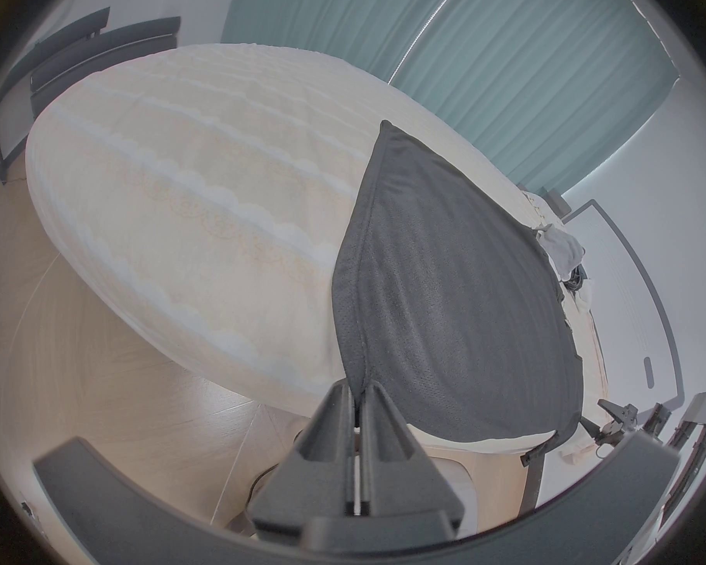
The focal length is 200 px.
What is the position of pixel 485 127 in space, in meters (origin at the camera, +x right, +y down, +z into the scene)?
(1.001, -1.168, 1.104)

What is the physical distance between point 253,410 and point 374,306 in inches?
17.90

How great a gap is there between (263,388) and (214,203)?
121 mm

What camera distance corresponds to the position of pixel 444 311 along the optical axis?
0.161 metres

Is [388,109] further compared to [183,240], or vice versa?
[388,109]

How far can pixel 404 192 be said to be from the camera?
8.24 inches

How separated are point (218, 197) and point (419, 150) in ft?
1.029

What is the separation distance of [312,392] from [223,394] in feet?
1.400

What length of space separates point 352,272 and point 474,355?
0.132m

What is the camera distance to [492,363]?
0.162 metres

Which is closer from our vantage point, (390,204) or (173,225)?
(173,225)

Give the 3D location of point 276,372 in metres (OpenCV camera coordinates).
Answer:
(-0.041, 0.048, 0.099)

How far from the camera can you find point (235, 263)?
0.103m

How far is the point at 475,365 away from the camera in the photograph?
153 millimetres

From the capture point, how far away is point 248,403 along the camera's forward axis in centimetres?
39.4

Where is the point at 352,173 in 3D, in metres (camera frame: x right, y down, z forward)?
(-0.001, -0.111, 0.190)

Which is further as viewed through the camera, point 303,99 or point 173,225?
point 303,99

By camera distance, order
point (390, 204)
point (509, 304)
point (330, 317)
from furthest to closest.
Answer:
1. point (509, 304)
2. point (390, 204)
3. point (330, 317)

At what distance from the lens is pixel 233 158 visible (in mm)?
132

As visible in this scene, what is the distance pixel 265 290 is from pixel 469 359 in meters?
0.166

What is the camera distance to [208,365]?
9.9 centimetres

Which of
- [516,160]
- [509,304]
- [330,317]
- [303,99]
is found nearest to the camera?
[330,317]

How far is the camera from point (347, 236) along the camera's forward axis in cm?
14.7
